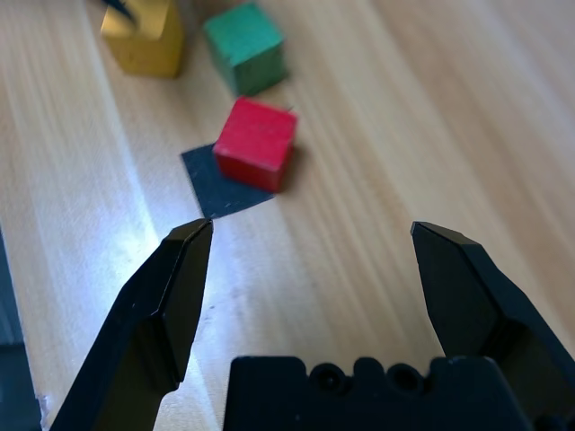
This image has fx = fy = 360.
the spot at (237, 204) depth (from camera) ... 9.2 in
camera depth of the spot at (359, 350) ... 8.2 in
Euclidean distance the spot at (237, 204) to the spot at (499, 251) ... 6.8 in
distance the spot at (359, 350) to the spot at (331, 156) ... 5.0 in
the spot at (184, 318) depth (from camera) ... 3.7 in
true distance the spot at (184, 318) to the spot at (195, 79) ... 8.3 in
the spot at (259, 206) distance to camera ... 9.2 in
the spot at (499, 251) z-depth ... 8.9 in
